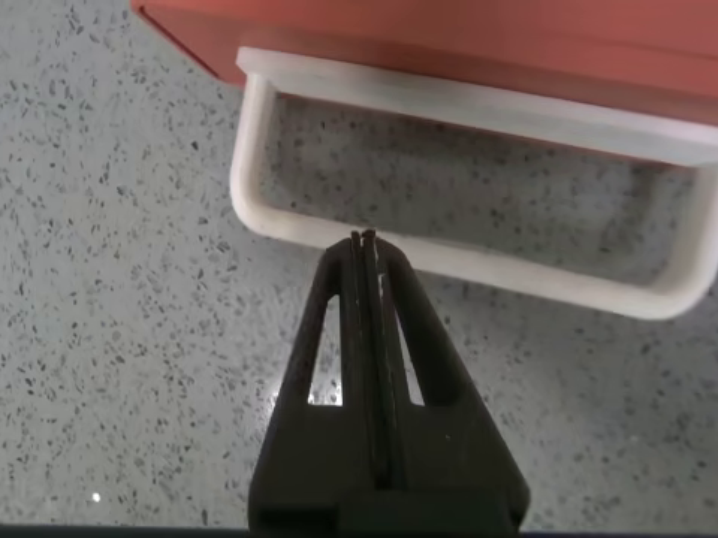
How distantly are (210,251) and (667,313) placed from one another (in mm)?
163

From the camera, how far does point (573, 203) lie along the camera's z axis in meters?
0.192

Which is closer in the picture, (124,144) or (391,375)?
(391,375)

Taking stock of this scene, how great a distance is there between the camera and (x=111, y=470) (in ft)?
0.696

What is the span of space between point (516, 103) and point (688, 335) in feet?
0.405

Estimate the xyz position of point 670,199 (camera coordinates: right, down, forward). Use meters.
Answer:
(0.116, -0.026, 0.190)

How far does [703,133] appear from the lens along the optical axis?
0.131 meters

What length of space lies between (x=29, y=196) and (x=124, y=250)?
0.051 m

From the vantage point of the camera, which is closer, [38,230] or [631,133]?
[631,133]

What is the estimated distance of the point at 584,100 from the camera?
0.129 m

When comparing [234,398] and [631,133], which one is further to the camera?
[234,398]

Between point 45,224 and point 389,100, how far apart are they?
0.529ft

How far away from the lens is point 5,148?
8.00 inches

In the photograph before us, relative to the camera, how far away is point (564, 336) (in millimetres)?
196

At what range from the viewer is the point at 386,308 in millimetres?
92

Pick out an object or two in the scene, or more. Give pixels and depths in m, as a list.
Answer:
- handle (491, 274): 0.152 m

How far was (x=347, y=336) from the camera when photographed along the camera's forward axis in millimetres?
85

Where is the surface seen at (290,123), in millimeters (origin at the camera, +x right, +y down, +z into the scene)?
(-28, -59, 195)
